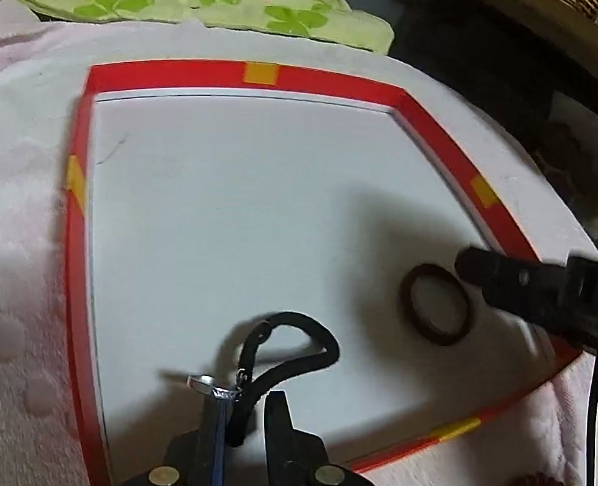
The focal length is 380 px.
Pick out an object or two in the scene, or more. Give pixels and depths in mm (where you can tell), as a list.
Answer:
- white tray (241, 226): 184 mm
- black cord necklace (291, 350)

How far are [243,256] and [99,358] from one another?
0.256 feet

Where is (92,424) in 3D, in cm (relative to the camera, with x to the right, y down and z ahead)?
(-6.2, 5.4, 9.4)

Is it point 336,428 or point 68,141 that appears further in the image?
point 68,141

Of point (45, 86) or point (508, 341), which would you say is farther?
point (45, 86)

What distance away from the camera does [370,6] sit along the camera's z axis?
0.857 meters

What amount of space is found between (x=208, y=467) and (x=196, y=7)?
554 mm

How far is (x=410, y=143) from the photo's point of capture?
32.0cm

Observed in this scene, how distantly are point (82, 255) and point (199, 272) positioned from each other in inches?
2.01

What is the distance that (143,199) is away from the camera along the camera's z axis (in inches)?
6.97

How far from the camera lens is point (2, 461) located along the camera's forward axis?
8.7cm

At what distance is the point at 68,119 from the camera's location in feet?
0.730

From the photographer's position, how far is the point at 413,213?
9.60 inches

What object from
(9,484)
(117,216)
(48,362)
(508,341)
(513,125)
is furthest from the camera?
(513,125)

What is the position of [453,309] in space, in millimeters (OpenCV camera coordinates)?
(86, 33, 195)

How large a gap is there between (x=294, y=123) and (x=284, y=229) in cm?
11.2

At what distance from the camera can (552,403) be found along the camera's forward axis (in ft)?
0.621

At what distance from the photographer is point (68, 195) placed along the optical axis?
13.9 centimetres
